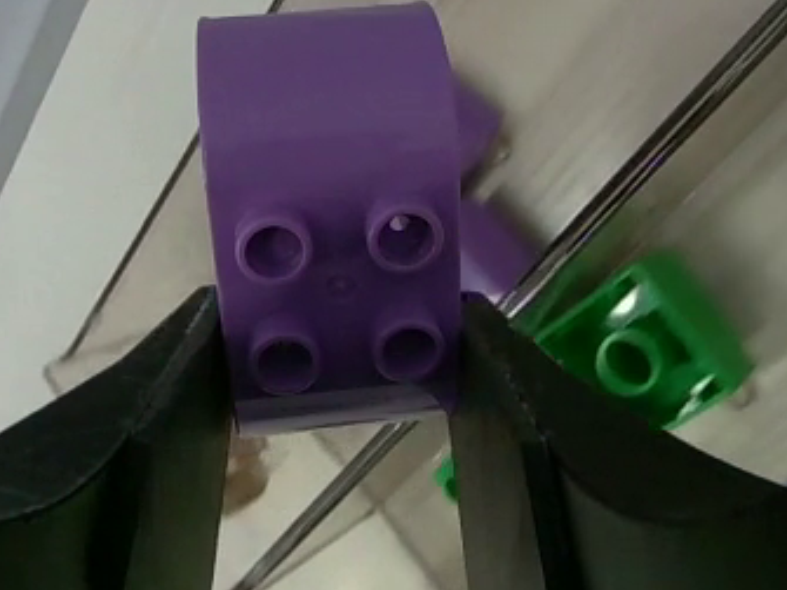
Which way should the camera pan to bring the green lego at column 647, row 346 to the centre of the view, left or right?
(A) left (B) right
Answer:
(B) right
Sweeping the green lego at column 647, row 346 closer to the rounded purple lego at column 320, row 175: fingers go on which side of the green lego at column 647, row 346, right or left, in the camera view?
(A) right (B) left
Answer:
(A) right
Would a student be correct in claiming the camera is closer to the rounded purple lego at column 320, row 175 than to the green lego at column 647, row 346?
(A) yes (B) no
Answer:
(A) yes
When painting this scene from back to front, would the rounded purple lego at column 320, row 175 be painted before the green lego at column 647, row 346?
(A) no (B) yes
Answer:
(A) no
